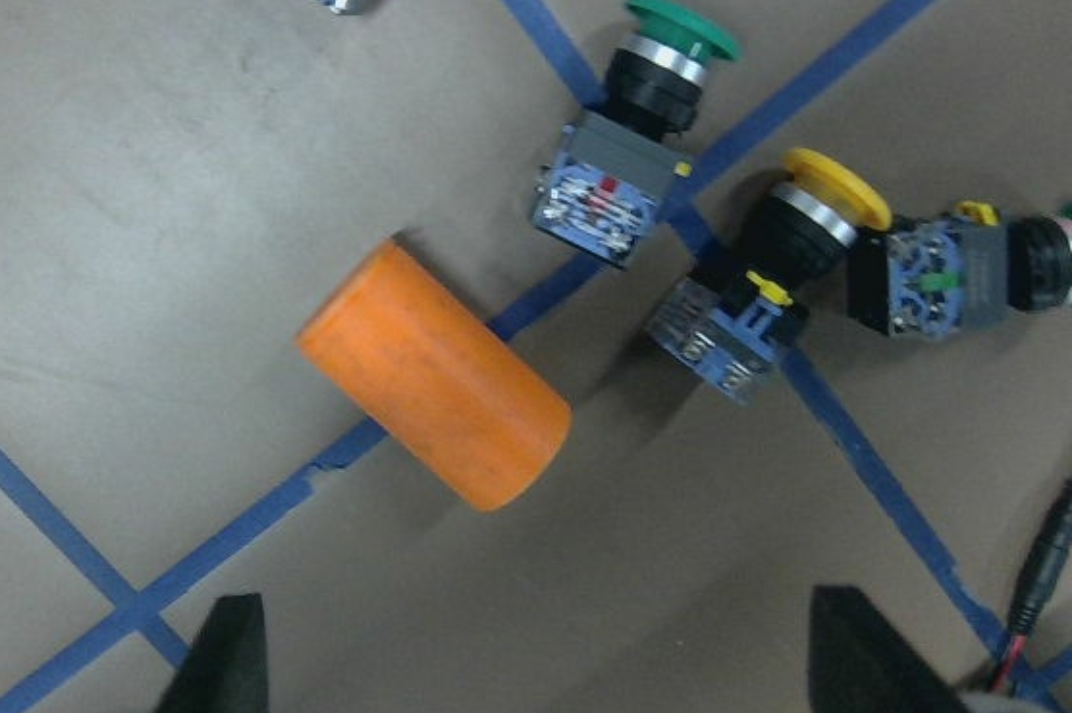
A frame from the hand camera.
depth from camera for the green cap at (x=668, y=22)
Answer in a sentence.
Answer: From where the picture was taken, the green cap at (x=668, y=22) is about 10.2 inches away.
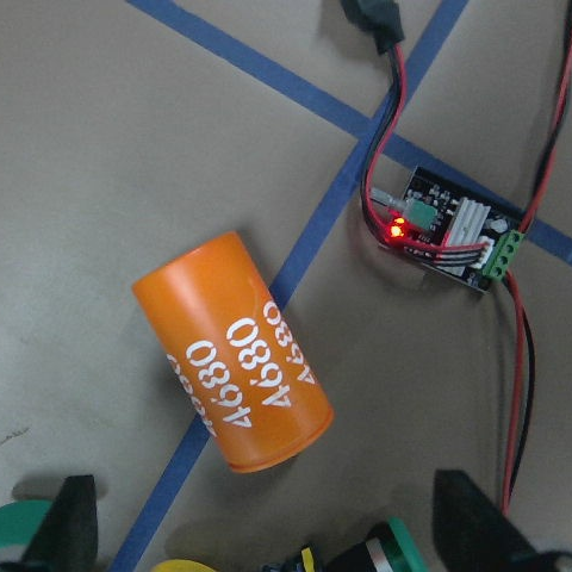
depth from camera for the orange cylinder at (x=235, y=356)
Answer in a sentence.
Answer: From where the picture was taken, the orange cylinder at (x=235, y=356) is about 7.6 inches away.
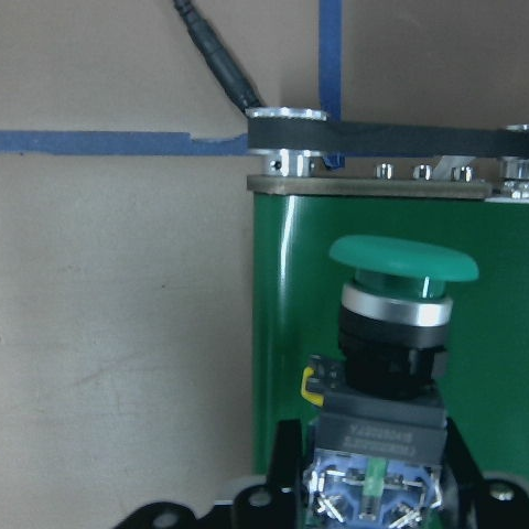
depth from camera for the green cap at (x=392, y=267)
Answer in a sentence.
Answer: From where the picture was taken, the green cap at (x=392, y=267) is about 5.3 inches away.
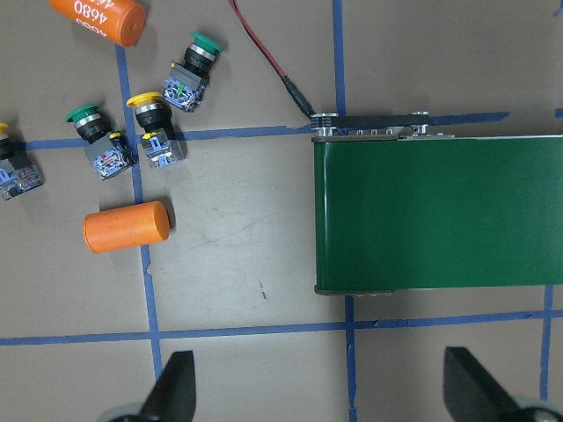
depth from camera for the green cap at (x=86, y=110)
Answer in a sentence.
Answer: From where the picture was taken, the green cap at (x=86, y=110) is about 17.0 inches away.
